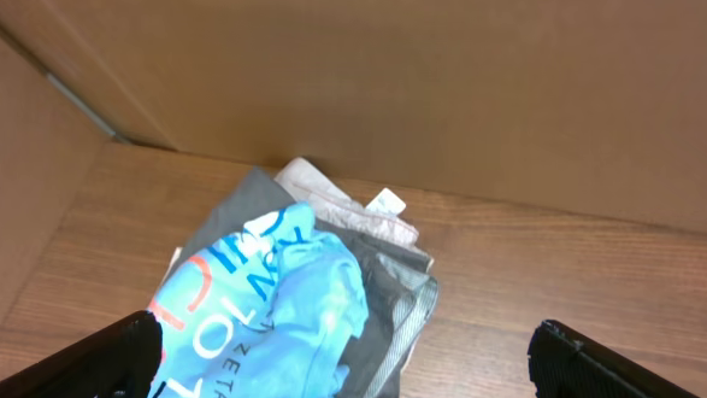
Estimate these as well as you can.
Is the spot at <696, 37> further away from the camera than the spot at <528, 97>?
nope
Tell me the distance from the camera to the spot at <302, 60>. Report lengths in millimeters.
roughly 340 millimetres
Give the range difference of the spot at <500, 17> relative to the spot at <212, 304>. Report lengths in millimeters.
roughly -82 millimetres
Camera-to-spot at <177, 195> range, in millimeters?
roughly 529 millimetres
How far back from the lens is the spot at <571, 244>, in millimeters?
roughly 499 millimetres
